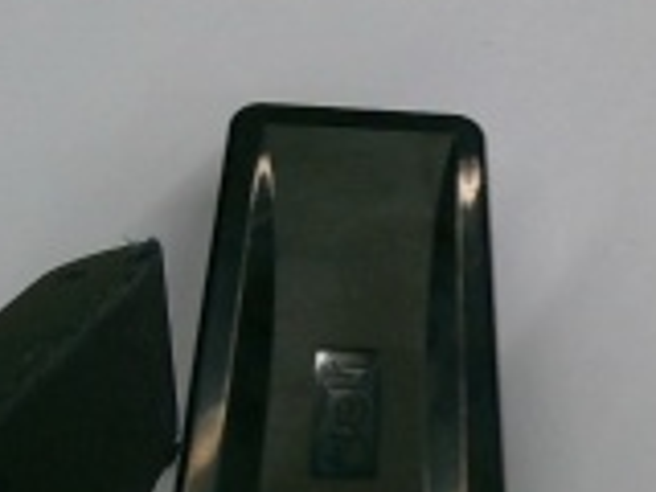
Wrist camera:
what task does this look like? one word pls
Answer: Grasping
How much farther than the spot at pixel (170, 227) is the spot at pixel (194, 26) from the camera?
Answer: 33 millimeters
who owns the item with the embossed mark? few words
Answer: Can't tell from the photo
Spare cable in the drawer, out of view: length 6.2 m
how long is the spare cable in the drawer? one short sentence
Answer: The spare cable is 6.2 m long.
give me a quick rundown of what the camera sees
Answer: A black rectangular object with rounded corners and shiny sides sits against a plain light grey surface, with a small embossed rectangular mark on its face. A dark wedge shape, probably a gripper finger, comes in from the left edge. The image is fairly blurry.
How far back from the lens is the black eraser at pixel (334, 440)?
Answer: 141 millimeters
